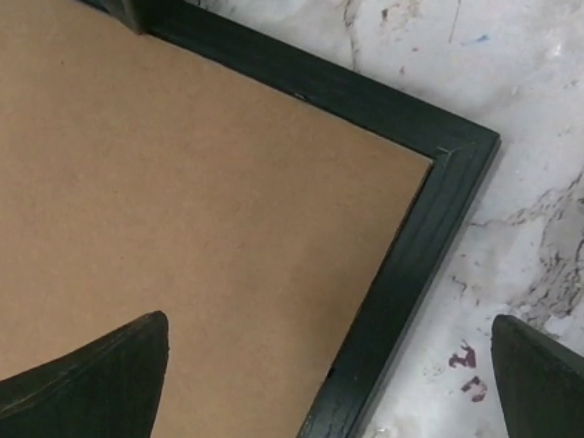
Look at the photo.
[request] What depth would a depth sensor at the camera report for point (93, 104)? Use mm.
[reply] It's about 243 mm away.
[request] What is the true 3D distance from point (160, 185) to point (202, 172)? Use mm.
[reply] Straight line: 19 mm.
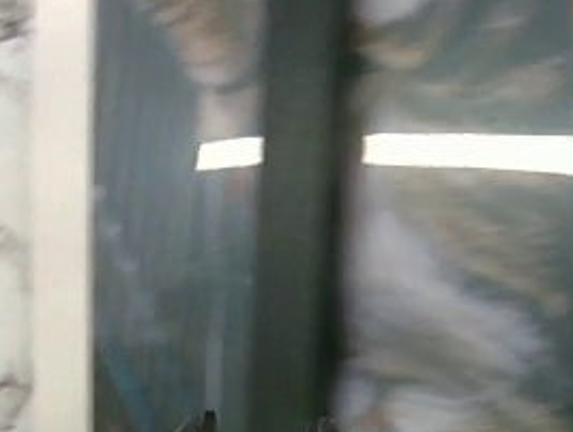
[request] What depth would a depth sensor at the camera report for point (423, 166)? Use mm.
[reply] It's about 232 mm away.
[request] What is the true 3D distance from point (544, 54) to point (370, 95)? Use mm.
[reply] Straight line: 47 mm.
